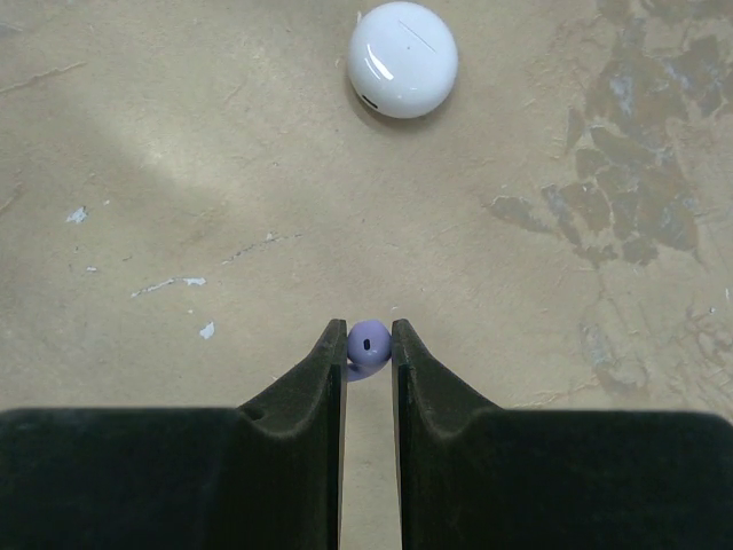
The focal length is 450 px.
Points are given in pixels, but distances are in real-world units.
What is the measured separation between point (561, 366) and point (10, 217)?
0.826 feet

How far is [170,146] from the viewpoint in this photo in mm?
192

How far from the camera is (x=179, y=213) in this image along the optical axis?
0.629 feet

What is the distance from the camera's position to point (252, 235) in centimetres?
19.7

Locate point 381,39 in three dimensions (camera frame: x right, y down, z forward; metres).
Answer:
(0.003, -0.102, 0.190)

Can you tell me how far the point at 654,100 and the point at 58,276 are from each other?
0.297 m

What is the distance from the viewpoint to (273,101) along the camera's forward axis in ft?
0.657

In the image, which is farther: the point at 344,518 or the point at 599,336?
the point at 599,336

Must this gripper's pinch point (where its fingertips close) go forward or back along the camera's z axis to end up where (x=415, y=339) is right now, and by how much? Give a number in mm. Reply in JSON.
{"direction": "back", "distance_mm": 28}

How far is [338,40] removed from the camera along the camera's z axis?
0.206 m

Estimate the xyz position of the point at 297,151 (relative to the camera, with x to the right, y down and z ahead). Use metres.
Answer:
(-0.034, -0.058, 0.201)

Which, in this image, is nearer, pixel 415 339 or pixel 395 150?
pixel 415 339

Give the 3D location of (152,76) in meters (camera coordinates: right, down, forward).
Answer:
(-0.096, -0.088, 0.192)

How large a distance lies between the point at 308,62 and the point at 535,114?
0.113m

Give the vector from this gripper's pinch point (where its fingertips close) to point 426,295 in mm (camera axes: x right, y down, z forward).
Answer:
(25, -9, 59)

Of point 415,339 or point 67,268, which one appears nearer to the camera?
point 415,339

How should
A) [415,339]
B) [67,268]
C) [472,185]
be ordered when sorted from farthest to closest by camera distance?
[472,185] → [67,268] → [415,339]

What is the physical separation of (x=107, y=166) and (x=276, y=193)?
2.79 inches

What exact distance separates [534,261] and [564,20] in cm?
12.6

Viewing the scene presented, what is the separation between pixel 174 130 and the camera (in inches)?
7.59

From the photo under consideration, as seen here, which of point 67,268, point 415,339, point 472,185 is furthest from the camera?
point 472,185

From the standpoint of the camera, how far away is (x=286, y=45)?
20.2cm

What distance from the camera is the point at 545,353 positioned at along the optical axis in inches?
8.57

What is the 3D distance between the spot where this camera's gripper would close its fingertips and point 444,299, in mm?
70

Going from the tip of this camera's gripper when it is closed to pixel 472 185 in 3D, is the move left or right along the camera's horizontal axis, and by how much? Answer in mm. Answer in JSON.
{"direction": "right", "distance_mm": 48}

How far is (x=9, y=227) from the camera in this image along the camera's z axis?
18.1 cm
